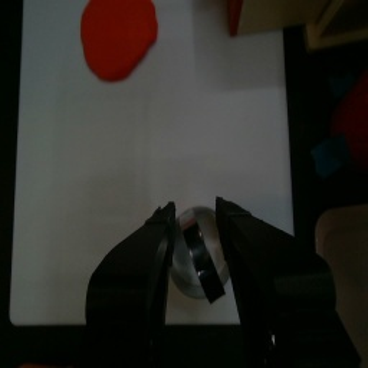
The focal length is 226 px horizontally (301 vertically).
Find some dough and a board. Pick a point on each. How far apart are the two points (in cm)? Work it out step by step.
Dough: at (119, 36), depth ~ 23.0 cm
Board: at (86, 188), depth ~ 22.6 cm
Offset in the image plane ~ 12.2 cm
Depth offset = 23.0 - 22.6 = 0.4 cm
Straight-line distance = sqrt(offset in the image plane**2 + depth offset**2) = sqrt(12.2**2 + 0.4**2) = 12.2 cm
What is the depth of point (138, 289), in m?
0.071
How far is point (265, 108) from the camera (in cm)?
22.7
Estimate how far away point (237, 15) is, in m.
0.210
